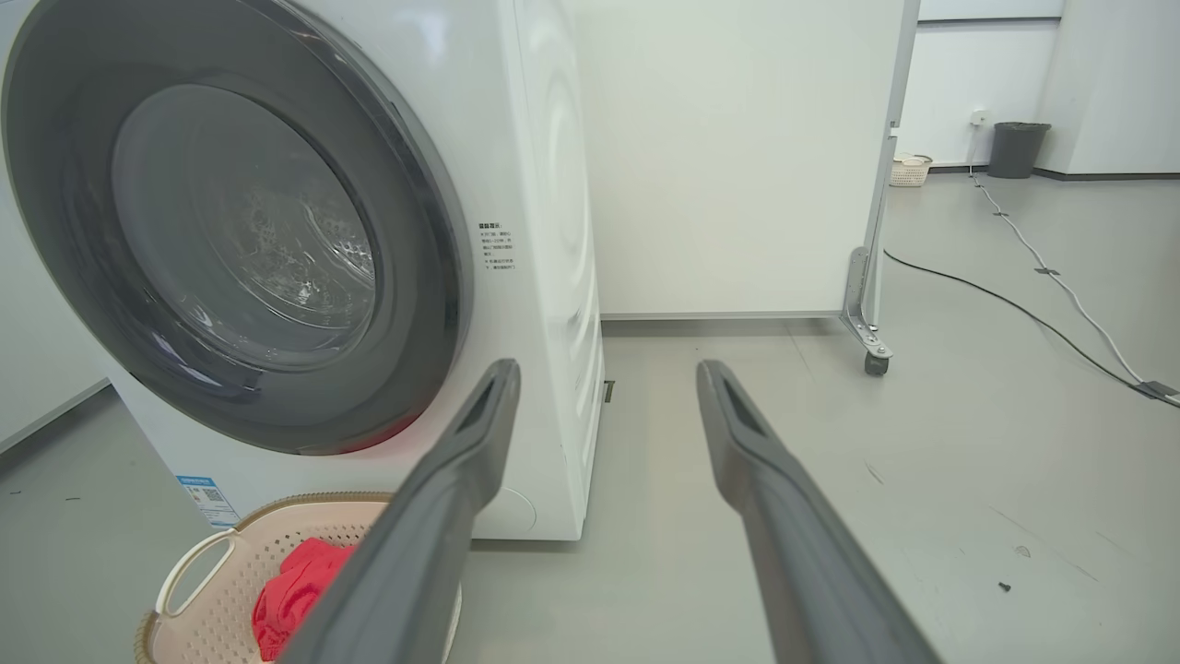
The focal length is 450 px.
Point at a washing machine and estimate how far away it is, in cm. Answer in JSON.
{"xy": [552, 276], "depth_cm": 45.6}
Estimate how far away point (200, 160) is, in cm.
42.3
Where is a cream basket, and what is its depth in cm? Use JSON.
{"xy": [211, 590], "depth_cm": 48.3}
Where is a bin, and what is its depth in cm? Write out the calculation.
Pixel: (1013, 148)
Opposite edges: (992, 145), (1038, 153)
Apparent size = sqrt((1038 - 992)**2 + (153 - 145)**2) = 47 px
Real size ~ 22.7 cm
Depth = focal length * real size / apparent size = 450 * 22.7 / 47 = 217.3 cm
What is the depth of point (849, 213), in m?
0.913
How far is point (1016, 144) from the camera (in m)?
2.294
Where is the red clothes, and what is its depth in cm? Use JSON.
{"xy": [294, 590], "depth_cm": 49.1}
